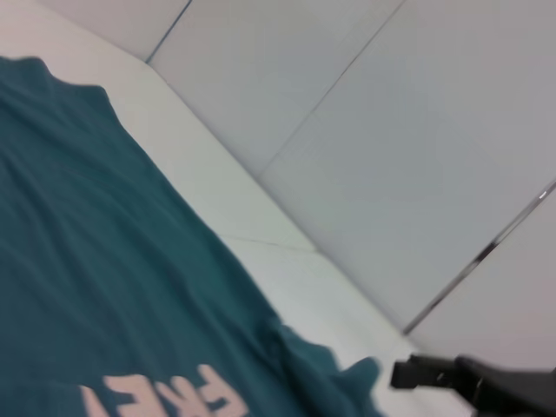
The pale wall panels at (417,130) — depth? Measure in centimetres. Just the number. 86.8
Out of the surface at (550,196) and the surface at (362,102), which is closer in? surface at (550,196)
What is the distance between the surface at (550,196) and the pale wall panels at (417,130), measured point to point? Measure in centimetres. Just the number. 22.0
How far does the camera sit from the surface at (67,25)? Measure in centimetres. Just the number. 93.9
What's the range from the camera to the surface at (426,185)? Measure in centimetres. Just the number. 85.3
Camera distance of the surface at (454,36)? Measure in centimetres. Just the number. 85.2
Identify the one closer to the camera: the surface at (168,146) or the surface at (374,26). surface at (168,146)
